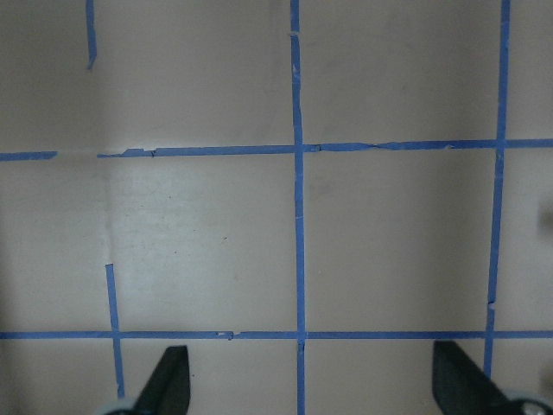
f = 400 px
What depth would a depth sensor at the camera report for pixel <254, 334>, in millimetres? 527
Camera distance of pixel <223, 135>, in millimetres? 491
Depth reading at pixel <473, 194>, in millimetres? 486
